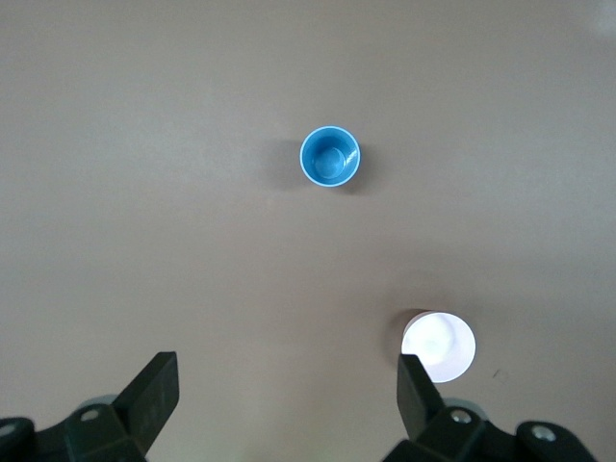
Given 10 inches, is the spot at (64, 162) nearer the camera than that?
no

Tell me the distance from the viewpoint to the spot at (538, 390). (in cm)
The spot at (538, 390) has a depth from the camera of 64.3 centimetres.

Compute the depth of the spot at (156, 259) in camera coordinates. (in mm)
From where the picture was taken, the spot at (156, 259) is about 642 millimetres away.

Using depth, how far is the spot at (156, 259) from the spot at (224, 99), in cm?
As the crow flies, the spot at (156, 259) to the spot at (224, 99) is 29.5 centimetres.

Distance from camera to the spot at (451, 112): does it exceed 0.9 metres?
no

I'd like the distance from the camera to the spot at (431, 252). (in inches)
The spot at (431, 252) has a depth from the camera of 24.6 inches.

